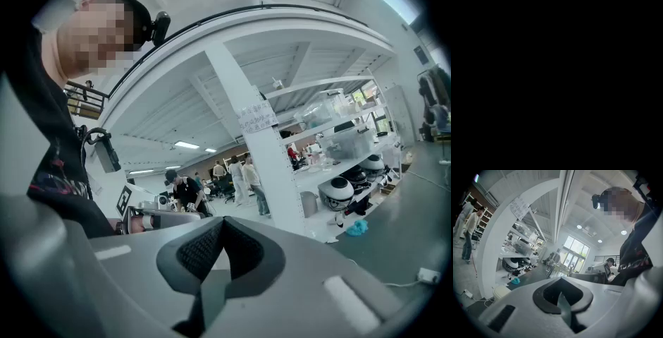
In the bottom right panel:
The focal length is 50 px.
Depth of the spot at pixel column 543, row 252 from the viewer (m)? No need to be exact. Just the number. 5.7
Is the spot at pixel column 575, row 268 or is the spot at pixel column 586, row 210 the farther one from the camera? spot at pixel column 575, row 268
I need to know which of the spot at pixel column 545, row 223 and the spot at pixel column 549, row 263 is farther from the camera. spot at pixel column 549, row 263
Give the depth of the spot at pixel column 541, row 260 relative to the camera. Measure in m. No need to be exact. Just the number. 5.5
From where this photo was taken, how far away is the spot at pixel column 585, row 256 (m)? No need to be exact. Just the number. 6.4
